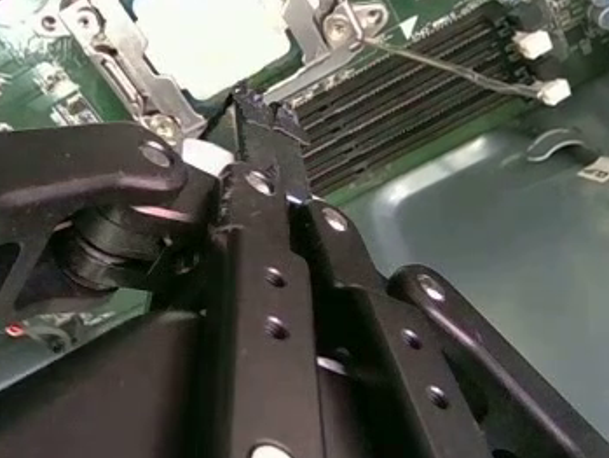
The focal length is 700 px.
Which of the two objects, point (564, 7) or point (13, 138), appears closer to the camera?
point (13, 138)

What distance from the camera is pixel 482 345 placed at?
0.113 metres

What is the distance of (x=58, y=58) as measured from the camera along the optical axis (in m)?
0.225

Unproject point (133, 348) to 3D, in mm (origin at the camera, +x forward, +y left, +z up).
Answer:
(78, 19, -14)

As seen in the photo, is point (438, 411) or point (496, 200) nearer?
point (438, 411)

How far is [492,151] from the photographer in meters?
0.265

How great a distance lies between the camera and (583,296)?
20.4cm

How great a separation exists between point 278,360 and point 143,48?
0.167 metres

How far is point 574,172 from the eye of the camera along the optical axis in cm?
23.9

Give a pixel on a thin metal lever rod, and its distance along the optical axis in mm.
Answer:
(431, 62), 244 mm

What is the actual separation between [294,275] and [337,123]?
16.1cm

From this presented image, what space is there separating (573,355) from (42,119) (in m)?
0.183

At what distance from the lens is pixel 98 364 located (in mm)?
73

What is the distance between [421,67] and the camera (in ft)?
0.805

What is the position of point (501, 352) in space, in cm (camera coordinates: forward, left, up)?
(11.5, -3.0, -1.9)

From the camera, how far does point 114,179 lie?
0.099 metres

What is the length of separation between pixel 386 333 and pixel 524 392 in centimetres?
2.6
